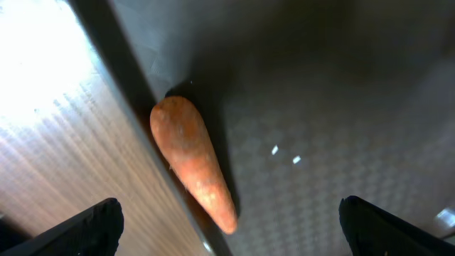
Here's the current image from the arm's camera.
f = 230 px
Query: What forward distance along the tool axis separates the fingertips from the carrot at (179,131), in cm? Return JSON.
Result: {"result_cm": 3.4}
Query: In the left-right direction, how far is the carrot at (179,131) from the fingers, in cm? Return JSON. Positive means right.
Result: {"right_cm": -2.4}
